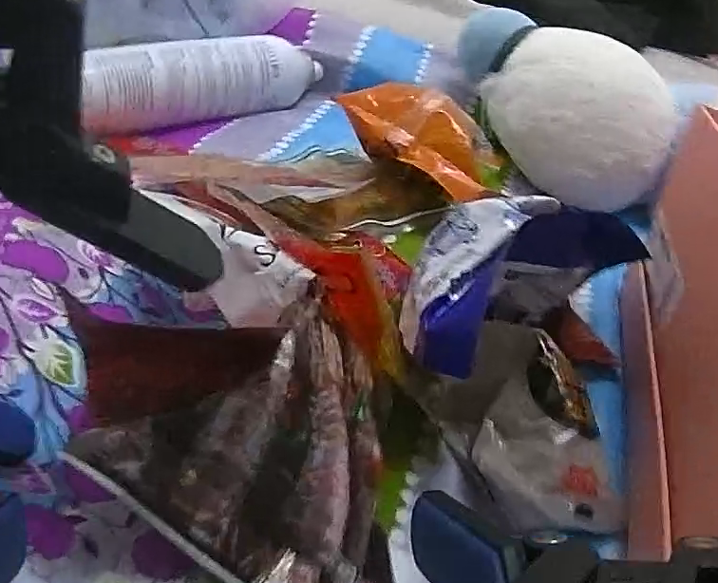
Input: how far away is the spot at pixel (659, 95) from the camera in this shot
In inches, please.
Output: It's 16.8 inches away.
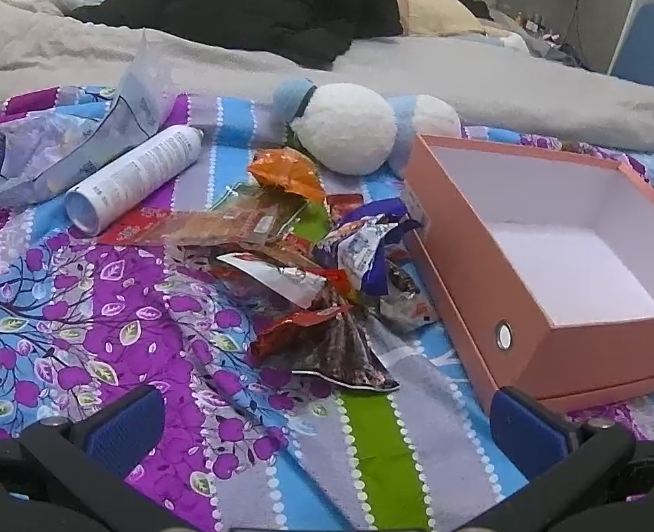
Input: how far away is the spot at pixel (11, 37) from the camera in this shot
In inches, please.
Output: It's 28.8 inches away.
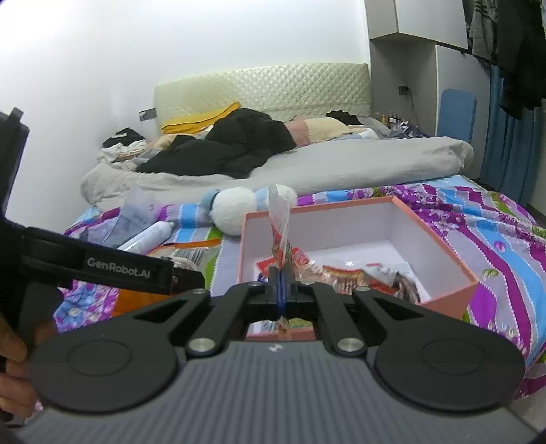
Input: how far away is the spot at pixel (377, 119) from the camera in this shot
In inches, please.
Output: It's 79.5 inches away.
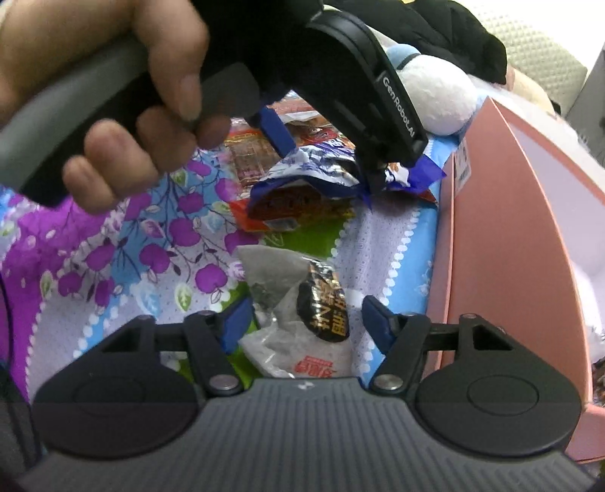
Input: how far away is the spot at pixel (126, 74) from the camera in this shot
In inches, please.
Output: It's 2.8 inches away.
